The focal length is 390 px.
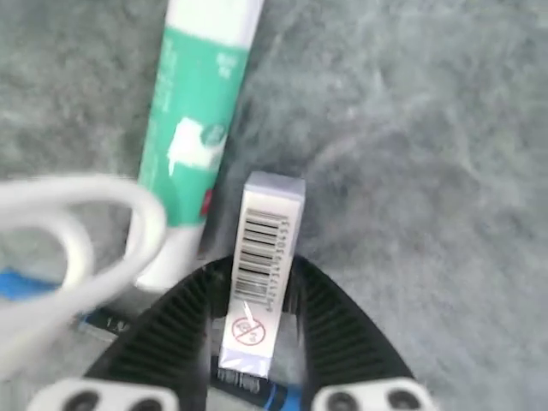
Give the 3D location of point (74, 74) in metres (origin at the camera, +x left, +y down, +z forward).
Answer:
(0.056, -0.035, 0.104)

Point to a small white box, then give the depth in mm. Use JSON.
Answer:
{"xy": [272, 215], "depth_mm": 102}

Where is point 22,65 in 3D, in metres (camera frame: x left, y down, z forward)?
(0.070, -0.038, 0.103)

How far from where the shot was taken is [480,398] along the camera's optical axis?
14.2 cm

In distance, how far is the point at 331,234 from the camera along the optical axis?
120 mm

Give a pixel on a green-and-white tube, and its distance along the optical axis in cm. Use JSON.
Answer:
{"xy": [193, 128], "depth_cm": 9.8}

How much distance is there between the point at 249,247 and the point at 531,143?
3.30 inches

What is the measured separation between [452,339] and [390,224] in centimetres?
5.0

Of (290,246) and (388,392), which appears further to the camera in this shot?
(290,246)

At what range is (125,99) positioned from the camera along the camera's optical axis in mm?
106

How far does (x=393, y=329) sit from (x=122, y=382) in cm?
8.9

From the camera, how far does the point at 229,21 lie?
0.298 ft

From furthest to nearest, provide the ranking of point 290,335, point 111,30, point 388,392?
1. point 290,335
2. point 111,30
3. point 388,392

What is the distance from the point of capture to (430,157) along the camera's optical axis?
0.110m

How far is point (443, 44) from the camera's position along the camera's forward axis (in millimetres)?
101

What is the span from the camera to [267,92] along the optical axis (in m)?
0.105

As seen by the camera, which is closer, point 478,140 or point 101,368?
point 101,368

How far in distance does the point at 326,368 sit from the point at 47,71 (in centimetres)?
10.4

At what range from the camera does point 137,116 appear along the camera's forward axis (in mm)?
108
